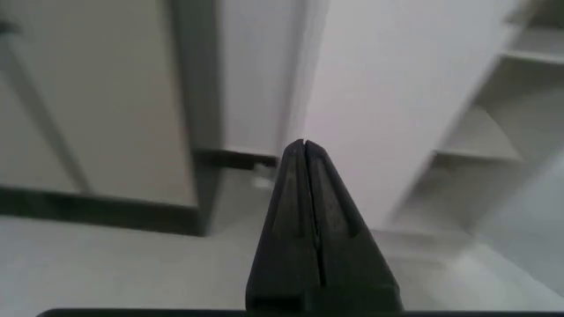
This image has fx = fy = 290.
How far is the spot at (145, 144) from where the picture was taken?
A. 167.6 cm B. 51.2 cm C. 92.6 cm D. 303.2 cm
-> B. 51.2 cm
what depth is the spot at (258, 63) at
A. 67.8 cm B. 312.7 cm C. 671.7 cm D. 145.6 cm
-> A. 67.8 cm
Give me the range from the camera to the spot at (425, 88).
A. 40.8 cm B. 71.3 cm
-> A. 40.8 cm
Tell me the distance between the camera and the spot at (349, 171).
A. 84.0 cm B. 33.9 cm C. 53.4 cm
-> C. 53.4 cm
How far does the spot at (52, 224) lie from the point of view of this shot?
A. 521.0 cm B. 72.3 cm C. 139.7 cm D. 269.8 cm
-> B. 72.3 cm
